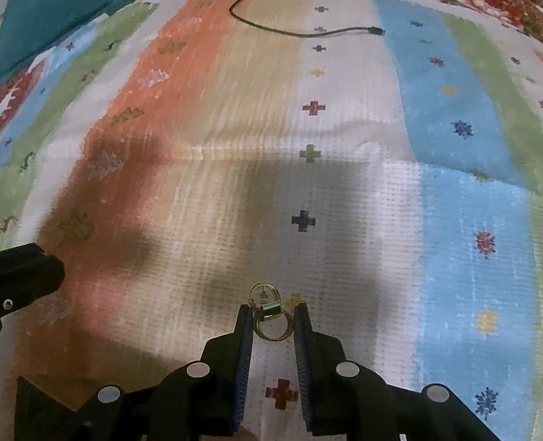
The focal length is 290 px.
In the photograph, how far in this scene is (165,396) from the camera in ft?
0.205

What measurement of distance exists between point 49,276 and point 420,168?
247mm

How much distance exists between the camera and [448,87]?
252 millimetres

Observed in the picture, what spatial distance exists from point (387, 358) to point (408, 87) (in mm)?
249

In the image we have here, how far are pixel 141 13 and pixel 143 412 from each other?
60.3 cm

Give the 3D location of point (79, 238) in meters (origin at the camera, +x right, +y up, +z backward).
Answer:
(-0.163, -0.011, -0.210)

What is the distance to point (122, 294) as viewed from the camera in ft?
0.613

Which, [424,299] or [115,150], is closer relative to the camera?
[424,299]

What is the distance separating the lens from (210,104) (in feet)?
0.864

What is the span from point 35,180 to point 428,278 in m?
0.386

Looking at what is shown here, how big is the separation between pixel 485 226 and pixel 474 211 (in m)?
0.014

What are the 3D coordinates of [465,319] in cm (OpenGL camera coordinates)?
(12.9, -6.3, -15.6)

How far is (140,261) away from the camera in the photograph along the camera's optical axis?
19.9 centimetres

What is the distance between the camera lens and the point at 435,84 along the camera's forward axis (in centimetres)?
25.5

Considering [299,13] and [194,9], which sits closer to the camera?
[299,13]

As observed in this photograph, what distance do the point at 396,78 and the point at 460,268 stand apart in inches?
7.91

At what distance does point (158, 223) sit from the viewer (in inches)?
8.34

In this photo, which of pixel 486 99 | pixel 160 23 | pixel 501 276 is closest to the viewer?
pixel 501 276

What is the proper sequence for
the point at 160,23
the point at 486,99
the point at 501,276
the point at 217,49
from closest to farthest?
the point at 501,276 < the point at 486,99 < the point at 217,49 < the point at 160,23

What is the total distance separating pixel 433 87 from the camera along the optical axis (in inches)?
9.93

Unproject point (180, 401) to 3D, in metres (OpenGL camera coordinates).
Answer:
(-0.023, -0.045, -0.061)

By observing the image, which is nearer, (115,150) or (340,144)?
(340,144)

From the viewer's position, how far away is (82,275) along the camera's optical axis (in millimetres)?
194
